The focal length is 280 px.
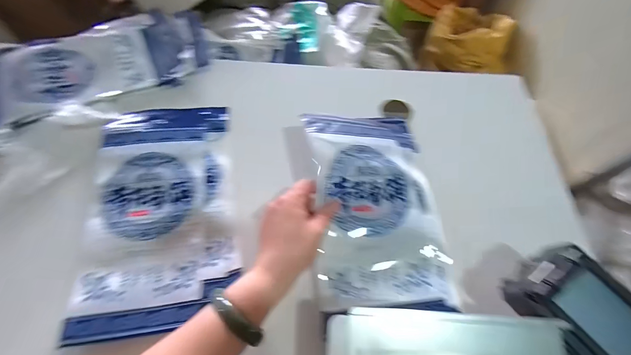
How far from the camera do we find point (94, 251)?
1.211ft

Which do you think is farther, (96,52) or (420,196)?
(96,52)

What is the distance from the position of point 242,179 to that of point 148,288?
0.602 ft

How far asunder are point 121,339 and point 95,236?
0.439 feet

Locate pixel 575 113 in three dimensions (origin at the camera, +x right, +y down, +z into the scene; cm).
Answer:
(94.9, -23.2, 103.9)

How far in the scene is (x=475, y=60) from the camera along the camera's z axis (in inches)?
46.76

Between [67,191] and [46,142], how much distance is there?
81 millimetres

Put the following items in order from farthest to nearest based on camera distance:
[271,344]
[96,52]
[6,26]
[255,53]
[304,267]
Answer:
[6,26], [255,53], [96,52], [271,344], [304,267]

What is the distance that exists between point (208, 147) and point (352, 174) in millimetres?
229

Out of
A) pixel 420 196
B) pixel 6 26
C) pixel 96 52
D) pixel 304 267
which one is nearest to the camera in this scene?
pixel 304 267

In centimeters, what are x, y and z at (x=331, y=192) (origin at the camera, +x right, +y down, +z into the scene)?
(2.0, 1.9, 36.4)

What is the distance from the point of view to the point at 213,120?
1.546 feet

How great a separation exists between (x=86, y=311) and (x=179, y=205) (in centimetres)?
15.3

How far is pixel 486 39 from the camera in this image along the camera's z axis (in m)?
1.14

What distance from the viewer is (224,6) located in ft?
3.33

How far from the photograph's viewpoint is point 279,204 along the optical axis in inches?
12.77

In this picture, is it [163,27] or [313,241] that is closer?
[313,241]

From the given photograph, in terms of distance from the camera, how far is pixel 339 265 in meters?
0.36

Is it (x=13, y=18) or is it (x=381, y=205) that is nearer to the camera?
(x=381, y=205)

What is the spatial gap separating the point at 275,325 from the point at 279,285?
0.09 meters

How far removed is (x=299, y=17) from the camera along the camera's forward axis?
961mm

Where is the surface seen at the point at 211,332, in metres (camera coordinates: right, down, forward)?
(-0.094, 0.140, 0.257)

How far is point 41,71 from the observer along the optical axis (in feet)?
1.54
